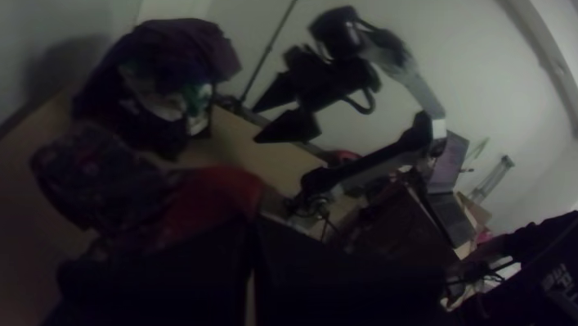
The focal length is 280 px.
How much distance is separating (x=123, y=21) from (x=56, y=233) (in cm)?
85.9

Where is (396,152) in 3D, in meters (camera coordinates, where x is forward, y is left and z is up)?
(0.531, -0.215, 0.018)

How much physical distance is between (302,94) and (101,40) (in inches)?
32.93

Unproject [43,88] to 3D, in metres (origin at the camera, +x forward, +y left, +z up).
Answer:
(0.571, 0.709, 0.212)

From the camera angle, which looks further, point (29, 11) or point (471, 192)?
point (471, 192)

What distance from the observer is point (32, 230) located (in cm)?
31.6

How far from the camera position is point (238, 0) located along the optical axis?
170.1 centimetres

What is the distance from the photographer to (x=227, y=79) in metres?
0.630

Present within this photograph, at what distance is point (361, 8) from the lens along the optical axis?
1.671 metres

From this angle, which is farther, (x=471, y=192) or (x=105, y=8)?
(x=471, y=192)

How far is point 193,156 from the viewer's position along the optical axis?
24.89 inches

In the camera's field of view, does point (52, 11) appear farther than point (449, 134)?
No

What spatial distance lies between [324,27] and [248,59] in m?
1.779

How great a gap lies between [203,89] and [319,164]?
1.406 ft

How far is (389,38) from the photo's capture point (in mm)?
348

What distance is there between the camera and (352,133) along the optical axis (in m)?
2.127

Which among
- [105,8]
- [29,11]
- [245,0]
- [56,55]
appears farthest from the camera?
[245,0]

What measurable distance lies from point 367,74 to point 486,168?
274.1 centimetres

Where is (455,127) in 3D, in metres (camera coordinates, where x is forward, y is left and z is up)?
(2.120, -1.453, 0.281)

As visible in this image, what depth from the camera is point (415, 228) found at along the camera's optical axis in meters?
0.952

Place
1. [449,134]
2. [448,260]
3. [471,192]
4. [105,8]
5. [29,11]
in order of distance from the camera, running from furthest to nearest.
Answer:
[471,192]
[449,134]
[448,260]
[105,8]
[29,11]

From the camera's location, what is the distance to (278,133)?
40.9 cm

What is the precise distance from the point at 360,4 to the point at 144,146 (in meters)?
1.707
